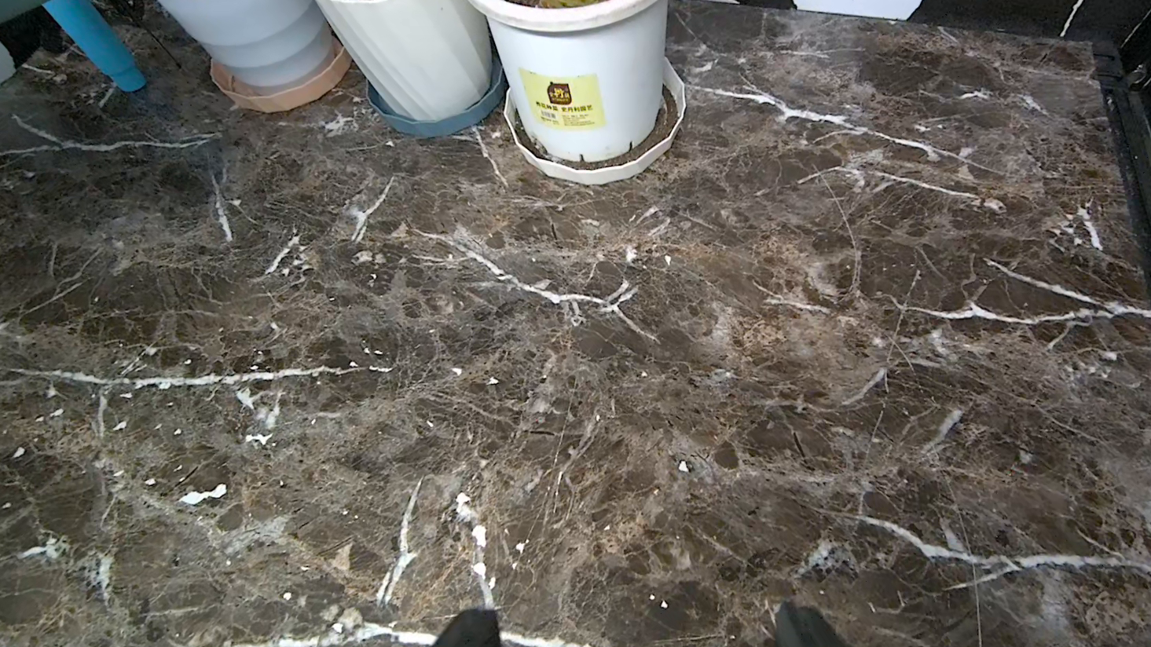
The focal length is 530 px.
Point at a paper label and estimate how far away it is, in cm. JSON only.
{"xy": [566, 98], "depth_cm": 41.2}
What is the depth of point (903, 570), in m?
0.322
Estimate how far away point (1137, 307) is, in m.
0.395
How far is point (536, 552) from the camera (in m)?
0.335
